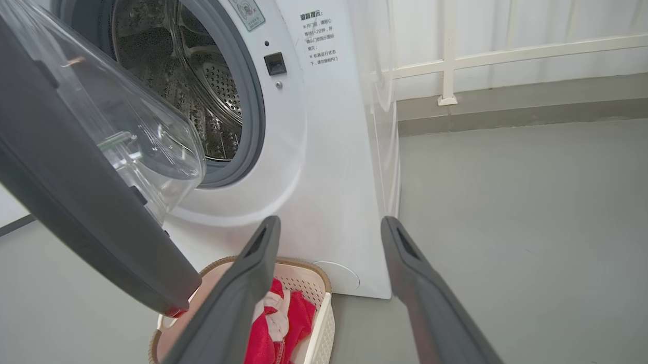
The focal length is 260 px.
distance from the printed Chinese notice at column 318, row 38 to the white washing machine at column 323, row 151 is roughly 0.129 m
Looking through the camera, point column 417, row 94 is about 1.112 m away.
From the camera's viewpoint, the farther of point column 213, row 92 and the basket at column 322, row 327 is point column 213, row 92.
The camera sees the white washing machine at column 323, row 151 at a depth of 0.328 m.
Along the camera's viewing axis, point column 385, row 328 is 0.472 m out.
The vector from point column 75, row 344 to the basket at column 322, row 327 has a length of 0.705 m.
